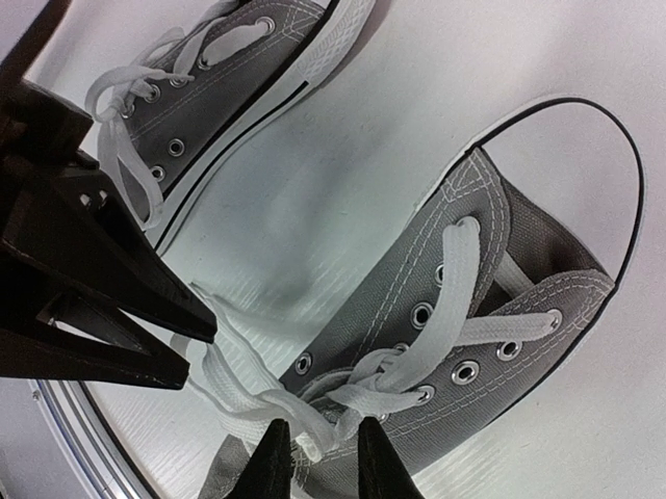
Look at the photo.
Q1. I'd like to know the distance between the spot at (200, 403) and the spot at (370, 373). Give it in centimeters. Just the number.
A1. 14.5

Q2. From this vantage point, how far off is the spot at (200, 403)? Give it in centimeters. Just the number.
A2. 20.2

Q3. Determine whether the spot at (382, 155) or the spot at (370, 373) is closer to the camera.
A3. spot at (370, 373)

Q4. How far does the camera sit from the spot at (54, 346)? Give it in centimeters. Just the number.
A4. 8.7

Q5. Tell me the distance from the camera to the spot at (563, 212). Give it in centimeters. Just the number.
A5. 9.9

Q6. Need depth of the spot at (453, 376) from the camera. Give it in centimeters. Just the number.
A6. 10.6

